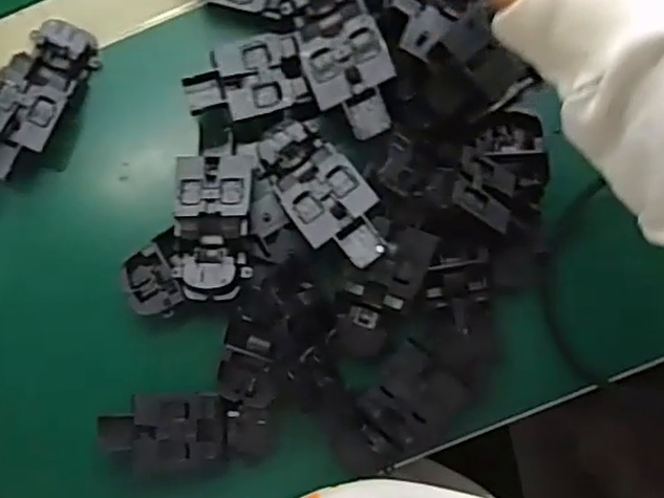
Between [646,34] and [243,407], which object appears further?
[243,407]

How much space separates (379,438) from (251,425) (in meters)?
0.07

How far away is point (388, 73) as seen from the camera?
386mm

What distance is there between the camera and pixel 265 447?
1.336ft

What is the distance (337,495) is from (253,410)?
0.07 meters

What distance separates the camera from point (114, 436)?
0.38 m

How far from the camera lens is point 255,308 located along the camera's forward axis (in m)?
0.40

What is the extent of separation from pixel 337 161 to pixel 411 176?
1.65 inches

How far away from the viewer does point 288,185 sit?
0.40 meters

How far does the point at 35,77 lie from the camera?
1.329 ft

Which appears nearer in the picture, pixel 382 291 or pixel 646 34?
pixel 646 34

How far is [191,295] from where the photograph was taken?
390mm

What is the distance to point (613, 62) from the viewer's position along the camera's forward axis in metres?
0.28

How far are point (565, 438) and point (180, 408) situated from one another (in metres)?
0.85

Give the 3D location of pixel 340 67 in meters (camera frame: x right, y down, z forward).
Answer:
(0.003, -0.097, 0.391)

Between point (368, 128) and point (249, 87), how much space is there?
0.07 metres

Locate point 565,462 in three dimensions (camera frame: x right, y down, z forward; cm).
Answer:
(35.8, 33.3, 108.7)

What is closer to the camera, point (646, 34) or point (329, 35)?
point (646, 34)

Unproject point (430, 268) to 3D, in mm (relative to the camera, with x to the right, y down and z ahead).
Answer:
(55, 13, 406)

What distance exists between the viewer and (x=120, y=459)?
382mm

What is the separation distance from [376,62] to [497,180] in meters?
0.09
